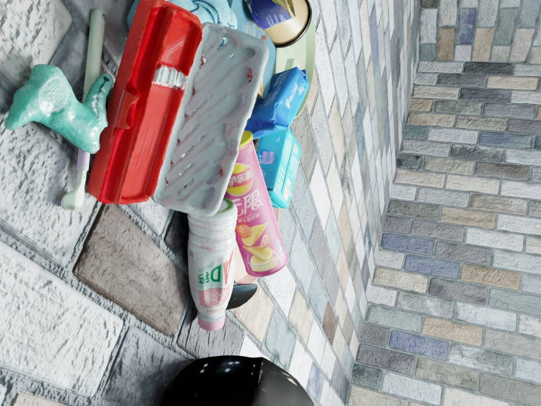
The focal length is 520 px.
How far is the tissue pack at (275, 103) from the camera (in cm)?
80.1
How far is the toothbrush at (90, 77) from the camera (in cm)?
47.9
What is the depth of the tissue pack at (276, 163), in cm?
85.4
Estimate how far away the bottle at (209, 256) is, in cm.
73.1
